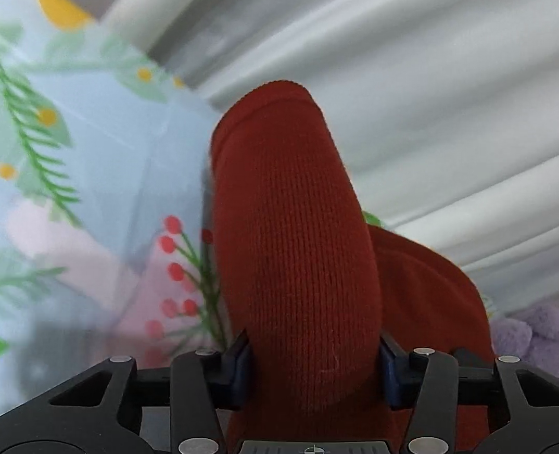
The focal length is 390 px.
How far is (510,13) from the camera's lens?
0.938 feet

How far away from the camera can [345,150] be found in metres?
0.453

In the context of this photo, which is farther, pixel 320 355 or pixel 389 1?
pixel 389 1

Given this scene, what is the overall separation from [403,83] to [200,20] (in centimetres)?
21.2

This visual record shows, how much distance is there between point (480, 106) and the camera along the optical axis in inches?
15.23

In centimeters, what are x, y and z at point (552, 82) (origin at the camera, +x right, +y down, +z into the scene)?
(30.7, -17.2, 34.1)

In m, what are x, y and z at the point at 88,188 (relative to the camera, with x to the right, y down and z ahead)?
(-0.108, -0.022, 0.200)

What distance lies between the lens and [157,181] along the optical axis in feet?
0.783

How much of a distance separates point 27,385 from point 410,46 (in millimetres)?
393

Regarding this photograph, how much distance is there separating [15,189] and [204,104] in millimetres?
176

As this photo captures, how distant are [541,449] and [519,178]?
20.54 inches

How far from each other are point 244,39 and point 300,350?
31.1cm

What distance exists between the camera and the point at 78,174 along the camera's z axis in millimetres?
198

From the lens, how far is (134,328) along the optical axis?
18.2 cm

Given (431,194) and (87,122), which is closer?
(87,122)

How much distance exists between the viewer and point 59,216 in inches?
7.08

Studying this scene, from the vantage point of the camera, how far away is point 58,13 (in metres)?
0.222

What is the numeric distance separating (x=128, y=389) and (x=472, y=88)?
422mm

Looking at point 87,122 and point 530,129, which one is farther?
point 530,129

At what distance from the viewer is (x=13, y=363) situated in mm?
130

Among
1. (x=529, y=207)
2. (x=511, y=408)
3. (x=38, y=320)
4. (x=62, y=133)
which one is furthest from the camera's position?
(x=529, y=207)

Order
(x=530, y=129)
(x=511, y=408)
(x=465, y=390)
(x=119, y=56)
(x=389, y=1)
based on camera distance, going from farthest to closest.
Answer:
(x=530, y=129) → (x=389, y=1) → (x=119, y=56) → (x=465, y=390) → (x=511, y=408)

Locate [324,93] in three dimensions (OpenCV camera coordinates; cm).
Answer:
(4.5, -13.9, 38.7)
